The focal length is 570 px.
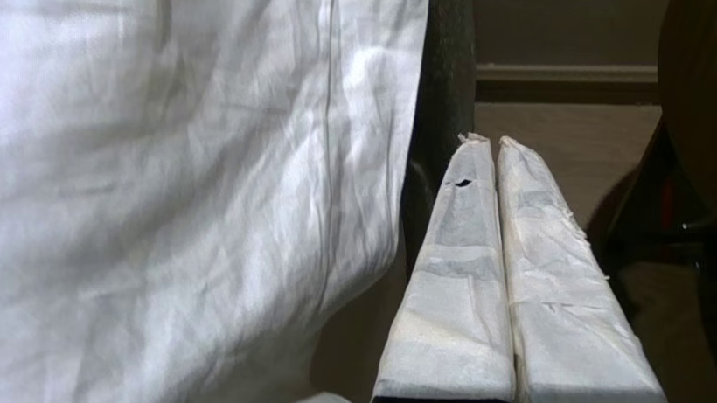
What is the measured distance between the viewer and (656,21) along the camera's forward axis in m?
0.684

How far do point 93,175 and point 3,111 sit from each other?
0.023 metres

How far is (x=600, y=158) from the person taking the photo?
77.8 cm

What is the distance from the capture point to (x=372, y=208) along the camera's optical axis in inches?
8.86

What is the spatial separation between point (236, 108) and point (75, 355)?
0.085 meters

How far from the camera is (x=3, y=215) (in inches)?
5.60

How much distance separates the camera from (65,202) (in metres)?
0.149

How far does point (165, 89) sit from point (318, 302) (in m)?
0.084

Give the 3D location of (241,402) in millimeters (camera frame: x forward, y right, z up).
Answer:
(191, -36, -64)

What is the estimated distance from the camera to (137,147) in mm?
163

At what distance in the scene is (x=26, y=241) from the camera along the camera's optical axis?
0.472ft

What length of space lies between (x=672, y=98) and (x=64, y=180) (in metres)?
0.308

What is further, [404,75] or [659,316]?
[659,316]

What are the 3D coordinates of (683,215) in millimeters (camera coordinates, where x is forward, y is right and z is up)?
(696, 428, -19)

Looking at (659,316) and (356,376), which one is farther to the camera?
(659,316)

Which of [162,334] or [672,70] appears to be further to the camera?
[672,70]

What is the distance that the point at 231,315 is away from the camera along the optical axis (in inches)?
6.81

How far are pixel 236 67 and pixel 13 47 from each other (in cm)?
6.2

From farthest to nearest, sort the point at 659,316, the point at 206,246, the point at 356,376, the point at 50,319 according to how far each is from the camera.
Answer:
the point at 659,316
the point at 356,376
the point at 206,246
the point at 50,319

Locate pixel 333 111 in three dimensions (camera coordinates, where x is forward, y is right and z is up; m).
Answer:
(0.219, -0.008, 0.034)

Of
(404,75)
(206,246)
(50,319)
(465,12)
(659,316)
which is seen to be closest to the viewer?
(50,319)

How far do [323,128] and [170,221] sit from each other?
6.8 centimetres

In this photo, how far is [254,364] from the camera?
18.3cm
